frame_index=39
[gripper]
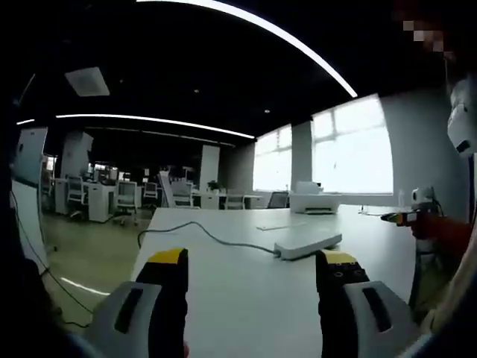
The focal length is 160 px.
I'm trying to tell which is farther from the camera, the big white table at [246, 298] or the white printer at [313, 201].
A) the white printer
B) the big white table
A
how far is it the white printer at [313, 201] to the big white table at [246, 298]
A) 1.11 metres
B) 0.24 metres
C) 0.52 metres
A
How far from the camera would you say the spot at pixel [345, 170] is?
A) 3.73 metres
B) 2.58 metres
B
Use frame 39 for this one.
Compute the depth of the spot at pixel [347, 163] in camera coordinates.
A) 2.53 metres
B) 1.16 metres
A
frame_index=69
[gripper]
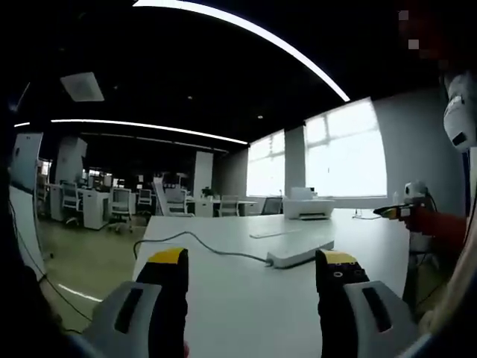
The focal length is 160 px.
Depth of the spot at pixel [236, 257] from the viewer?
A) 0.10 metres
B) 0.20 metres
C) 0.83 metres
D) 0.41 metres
D
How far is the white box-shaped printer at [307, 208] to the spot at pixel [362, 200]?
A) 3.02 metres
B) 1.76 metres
B
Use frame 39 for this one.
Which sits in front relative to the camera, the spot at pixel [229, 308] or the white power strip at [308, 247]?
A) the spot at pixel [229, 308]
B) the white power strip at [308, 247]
A
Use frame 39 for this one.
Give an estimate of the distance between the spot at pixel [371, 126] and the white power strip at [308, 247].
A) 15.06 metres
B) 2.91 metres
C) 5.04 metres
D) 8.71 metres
B
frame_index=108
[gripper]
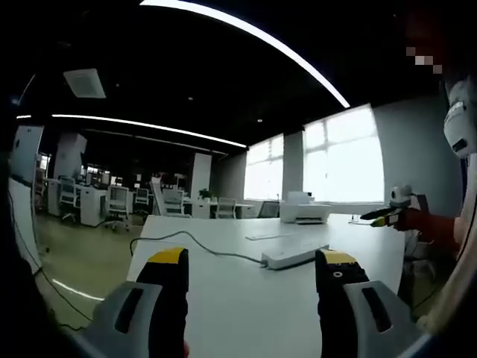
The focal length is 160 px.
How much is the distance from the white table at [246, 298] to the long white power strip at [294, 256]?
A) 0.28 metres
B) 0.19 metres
B
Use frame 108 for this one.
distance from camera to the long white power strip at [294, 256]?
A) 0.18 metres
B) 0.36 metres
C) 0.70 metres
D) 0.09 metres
B
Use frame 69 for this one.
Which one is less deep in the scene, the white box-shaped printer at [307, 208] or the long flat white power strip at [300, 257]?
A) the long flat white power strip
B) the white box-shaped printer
A
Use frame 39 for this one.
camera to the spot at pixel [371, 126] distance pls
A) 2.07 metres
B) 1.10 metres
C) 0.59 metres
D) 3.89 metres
A
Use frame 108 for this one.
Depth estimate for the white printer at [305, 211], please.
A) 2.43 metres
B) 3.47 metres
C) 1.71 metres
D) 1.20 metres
D
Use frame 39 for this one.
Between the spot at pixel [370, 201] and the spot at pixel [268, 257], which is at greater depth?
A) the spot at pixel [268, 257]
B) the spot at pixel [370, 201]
B
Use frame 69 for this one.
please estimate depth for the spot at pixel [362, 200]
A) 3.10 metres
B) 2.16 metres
B
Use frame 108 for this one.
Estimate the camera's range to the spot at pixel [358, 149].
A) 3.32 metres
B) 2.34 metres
B
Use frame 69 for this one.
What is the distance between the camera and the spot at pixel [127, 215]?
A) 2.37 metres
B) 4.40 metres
A
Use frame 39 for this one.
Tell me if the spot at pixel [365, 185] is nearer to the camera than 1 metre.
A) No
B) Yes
A
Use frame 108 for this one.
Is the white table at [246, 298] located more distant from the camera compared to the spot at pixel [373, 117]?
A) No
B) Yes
A
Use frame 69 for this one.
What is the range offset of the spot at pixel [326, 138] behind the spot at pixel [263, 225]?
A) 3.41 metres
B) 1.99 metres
B
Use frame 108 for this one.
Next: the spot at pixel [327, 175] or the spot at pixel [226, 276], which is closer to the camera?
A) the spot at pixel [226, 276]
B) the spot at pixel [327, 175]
A
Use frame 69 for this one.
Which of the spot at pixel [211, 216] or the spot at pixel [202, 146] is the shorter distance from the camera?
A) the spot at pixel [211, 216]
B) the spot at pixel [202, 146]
A
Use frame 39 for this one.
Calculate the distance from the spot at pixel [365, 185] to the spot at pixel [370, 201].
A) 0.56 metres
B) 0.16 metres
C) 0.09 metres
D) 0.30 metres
D
